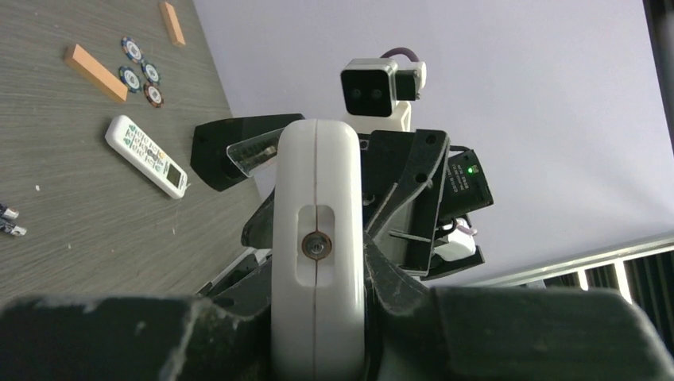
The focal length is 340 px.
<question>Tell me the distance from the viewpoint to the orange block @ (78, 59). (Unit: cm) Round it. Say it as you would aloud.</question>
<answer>Forty centimetres.</answer>
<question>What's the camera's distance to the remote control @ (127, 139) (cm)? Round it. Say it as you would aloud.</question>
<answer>Forty-two centimetres.</answer>
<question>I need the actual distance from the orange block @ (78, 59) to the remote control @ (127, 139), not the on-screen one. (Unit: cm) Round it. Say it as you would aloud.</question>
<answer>Ten centimetres.</answer>
